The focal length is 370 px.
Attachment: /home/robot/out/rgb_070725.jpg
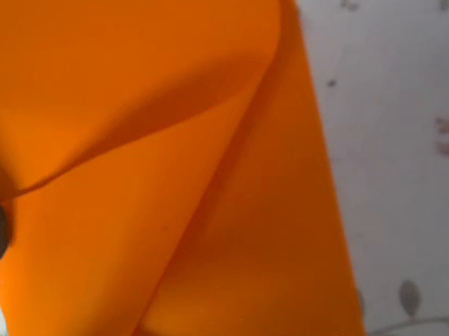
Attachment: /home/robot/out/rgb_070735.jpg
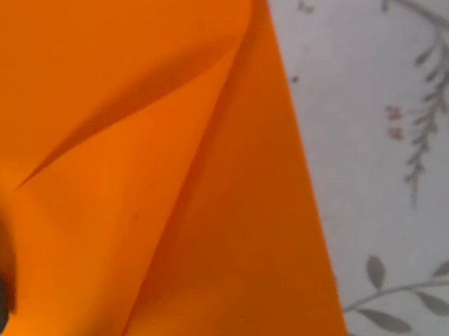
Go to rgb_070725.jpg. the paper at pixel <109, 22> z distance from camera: 8.1 cm
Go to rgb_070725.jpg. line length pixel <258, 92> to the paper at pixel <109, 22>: 3.6 cm
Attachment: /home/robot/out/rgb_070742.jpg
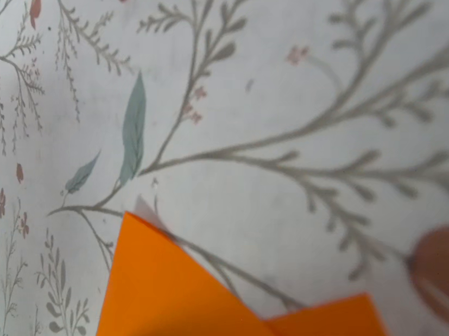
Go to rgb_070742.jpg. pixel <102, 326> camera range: 10.5 cm
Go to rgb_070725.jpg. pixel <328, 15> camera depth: 7.7 cm
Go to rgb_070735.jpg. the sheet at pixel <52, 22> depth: 8.0 cm
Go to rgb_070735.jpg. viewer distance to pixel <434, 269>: 8.8 cm
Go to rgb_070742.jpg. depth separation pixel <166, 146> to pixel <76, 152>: 3.4 cm
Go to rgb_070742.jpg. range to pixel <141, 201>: 9.5 cm
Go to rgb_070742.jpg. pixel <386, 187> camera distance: 5.8 cm
